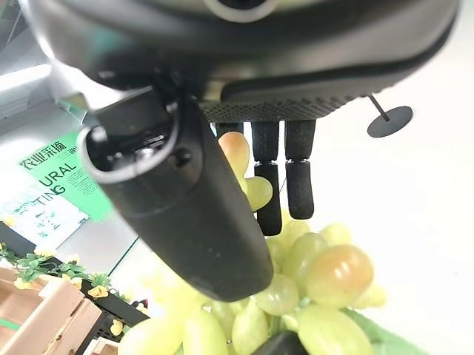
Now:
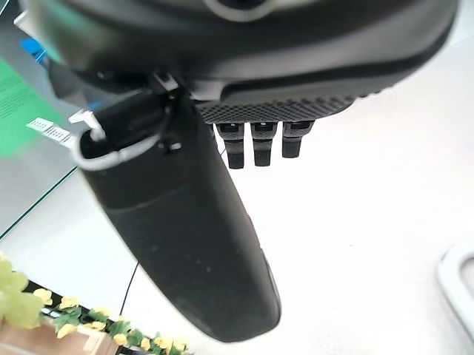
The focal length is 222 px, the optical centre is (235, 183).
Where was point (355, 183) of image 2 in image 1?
[446, 202]
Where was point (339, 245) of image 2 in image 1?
[447, 275]
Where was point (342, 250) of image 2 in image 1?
[452, 280]
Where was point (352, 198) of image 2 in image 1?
[448, 220]
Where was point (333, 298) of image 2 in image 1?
[454, 335]
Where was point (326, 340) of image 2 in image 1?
out of view
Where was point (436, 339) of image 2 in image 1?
out of view
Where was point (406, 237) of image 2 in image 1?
out of view
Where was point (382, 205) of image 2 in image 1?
out of view
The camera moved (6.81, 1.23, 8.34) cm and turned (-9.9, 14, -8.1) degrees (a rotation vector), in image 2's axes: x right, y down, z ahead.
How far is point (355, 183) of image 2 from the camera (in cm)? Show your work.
Same point in image 1: (446, 202)
Lens distortion: small
With the camera's turn undone = (446, 202) rotated by (9.9, -14, 8.1) degrees = (358, 185)
Disparity in x = 358 − 355 = 3 px, too small to triangulate
Depth by eye ≈ 87.5 cm
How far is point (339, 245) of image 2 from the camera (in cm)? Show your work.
Same point in image 1: (447, 275)
Lens distortion: small
With the camera's turn undone = (447, 275) rotated by (9.9, -14, 8.1) degrees = (345, 241)
Disparity in x = 345 − 339 = 6 px, too small to triangulate
Depth by eye ≈ 74.0 cm
